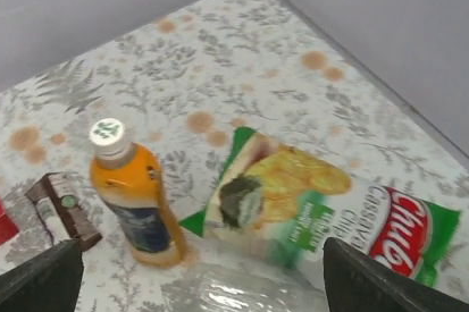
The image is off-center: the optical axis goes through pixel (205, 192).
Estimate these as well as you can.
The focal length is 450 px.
Relative to the gripper's fingertips, what are the x, y and z of the orange bottle? Camera axes x forward, y left, z up; units inches.
Answer:
(9.6, 2.4, 0.5)
